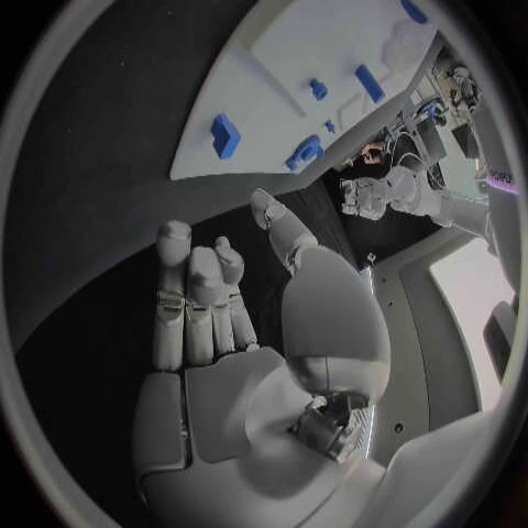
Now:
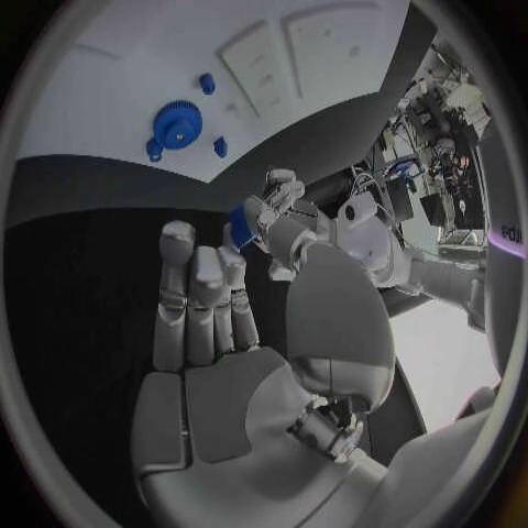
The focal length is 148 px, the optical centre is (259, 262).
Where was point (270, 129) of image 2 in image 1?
[343, 132]
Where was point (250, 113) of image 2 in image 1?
[337, 129]
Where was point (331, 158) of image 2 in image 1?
[372, 129]
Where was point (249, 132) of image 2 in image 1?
[332, 138]
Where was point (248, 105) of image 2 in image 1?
[338, 126]
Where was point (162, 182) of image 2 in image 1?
[273, 180]
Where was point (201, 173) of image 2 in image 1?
[298, 168]
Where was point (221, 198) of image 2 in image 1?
[296, 180]
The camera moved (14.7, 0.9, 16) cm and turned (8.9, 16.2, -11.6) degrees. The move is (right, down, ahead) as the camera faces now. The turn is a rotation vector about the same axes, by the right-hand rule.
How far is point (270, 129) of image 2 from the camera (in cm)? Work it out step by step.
Match in image 1: (343, 132)
Lens distortion: too large to triangulate
Depth by eye ≈ 21.8 cm
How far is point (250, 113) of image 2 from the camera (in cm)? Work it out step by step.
Match in image 1: (337, 129)
Lens distortion: too large to triangulate
Depth by eye ≈ 17.3 cm
